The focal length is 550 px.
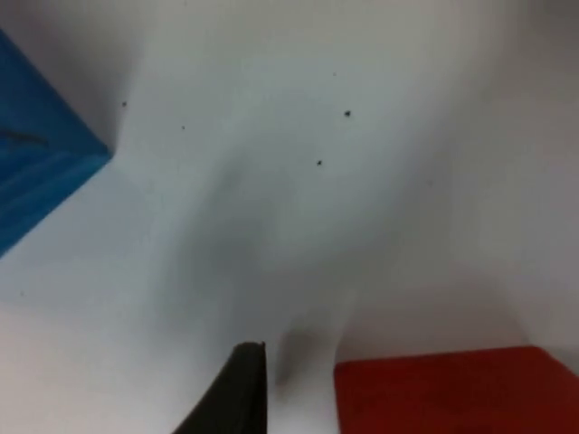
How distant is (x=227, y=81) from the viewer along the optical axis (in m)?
0.128

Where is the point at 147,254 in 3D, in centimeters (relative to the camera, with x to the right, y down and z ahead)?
(-3.3, 0.5, 13.0)

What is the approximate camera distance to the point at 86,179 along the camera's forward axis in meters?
0.126

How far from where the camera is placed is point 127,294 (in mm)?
131

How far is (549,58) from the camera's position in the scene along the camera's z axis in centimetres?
12.7

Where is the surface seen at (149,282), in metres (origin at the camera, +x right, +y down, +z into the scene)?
(-0.033, 0.012, 0.131)

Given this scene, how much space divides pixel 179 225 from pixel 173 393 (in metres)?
0.040

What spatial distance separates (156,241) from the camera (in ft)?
0.427

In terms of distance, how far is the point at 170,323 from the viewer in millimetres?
131

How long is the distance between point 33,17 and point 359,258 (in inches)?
3.67

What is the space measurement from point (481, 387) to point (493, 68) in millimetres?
71

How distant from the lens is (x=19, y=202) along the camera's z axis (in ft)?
0.347

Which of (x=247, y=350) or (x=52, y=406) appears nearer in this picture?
(x=247, y=350)

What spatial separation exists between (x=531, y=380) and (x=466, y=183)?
0.045 metres

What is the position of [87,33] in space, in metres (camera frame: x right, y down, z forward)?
(-0.046, -0.046, 0.127)

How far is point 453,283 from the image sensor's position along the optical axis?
13.0 cm

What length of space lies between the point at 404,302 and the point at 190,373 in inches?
2.11

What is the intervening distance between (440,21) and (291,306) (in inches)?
2.91

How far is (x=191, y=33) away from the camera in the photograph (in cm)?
12.7
